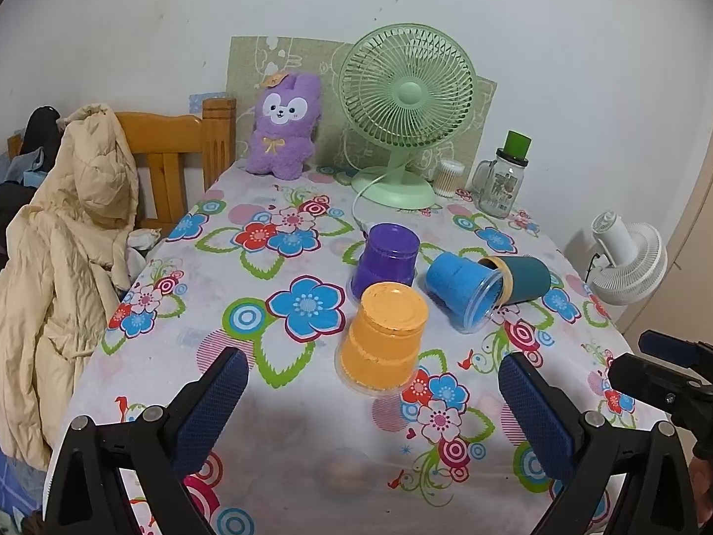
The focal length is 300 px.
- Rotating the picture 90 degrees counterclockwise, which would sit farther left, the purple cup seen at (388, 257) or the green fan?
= the green fan
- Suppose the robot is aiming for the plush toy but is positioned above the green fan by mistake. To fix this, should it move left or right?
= left
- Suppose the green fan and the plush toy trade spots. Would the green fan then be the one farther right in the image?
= no
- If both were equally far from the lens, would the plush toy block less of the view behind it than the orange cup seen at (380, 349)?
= no
